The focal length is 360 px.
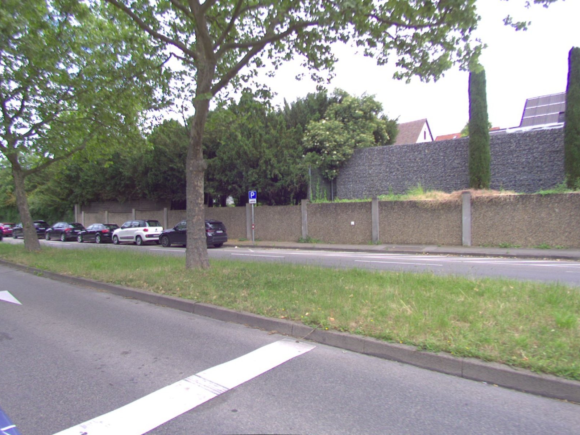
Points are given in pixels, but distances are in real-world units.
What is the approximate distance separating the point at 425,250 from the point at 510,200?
390cm

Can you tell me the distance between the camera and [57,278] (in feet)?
30.7

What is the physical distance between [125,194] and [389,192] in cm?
2106

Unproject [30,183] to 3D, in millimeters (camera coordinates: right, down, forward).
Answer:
(-28286, -3598, 37596)

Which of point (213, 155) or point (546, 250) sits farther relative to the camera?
point (213, 155)

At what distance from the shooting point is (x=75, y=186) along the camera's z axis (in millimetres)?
33200

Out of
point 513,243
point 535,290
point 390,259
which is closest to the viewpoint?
point 535,290

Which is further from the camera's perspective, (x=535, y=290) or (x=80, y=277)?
(x=80, y=277)

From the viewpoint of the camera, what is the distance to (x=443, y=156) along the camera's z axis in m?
19.4

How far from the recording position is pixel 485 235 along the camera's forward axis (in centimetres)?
1588

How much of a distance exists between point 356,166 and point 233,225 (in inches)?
331

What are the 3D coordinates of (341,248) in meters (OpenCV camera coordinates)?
(2.43, 1.42, 17.38)

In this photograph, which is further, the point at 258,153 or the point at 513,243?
the point at 258,153

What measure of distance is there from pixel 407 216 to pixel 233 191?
11173 mm

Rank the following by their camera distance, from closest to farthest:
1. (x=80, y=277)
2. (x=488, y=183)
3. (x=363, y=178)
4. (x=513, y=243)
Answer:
(x=80, y=277), (x=513, y=243), (x=488, y=183), (x=363, y=178)

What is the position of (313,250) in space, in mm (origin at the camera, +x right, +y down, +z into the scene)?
(1139, 1570, 18016)

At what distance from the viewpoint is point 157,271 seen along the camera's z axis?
27.7ft

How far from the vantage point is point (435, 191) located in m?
19.7

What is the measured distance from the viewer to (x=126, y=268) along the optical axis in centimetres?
949

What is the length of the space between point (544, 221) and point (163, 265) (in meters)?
14.3

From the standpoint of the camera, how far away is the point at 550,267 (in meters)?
11.0

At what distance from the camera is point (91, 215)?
32135 millimetres

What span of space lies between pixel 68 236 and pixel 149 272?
24.1 meters
